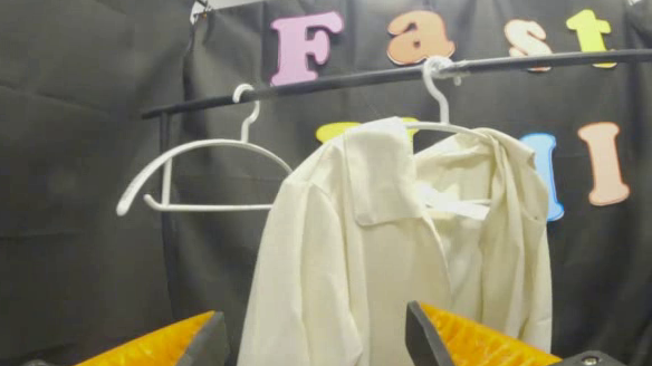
the surface at 209,155 distance from the surface at 456,54	89cm
the surface at 456,54 z-depth	104cm
the surface at 283,355-the surface at 581,221 closer to camera	the surface at 283,355
estimated depth of the surface at 489,85	100cm
